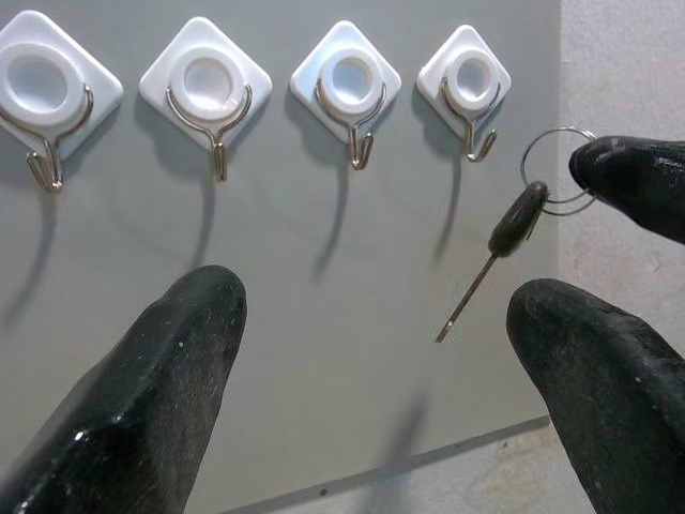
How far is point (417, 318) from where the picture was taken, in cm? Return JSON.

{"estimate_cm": 22.5}

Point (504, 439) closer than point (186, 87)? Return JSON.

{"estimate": false}

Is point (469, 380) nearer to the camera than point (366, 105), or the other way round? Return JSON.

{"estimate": "point (366, 105)"}

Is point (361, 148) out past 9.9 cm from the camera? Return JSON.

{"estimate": true}

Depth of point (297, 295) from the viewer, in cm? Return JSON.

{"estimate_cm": 20.1}

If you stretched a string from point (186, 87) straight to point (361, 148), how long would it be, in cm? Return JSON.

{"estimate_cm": 7.7}

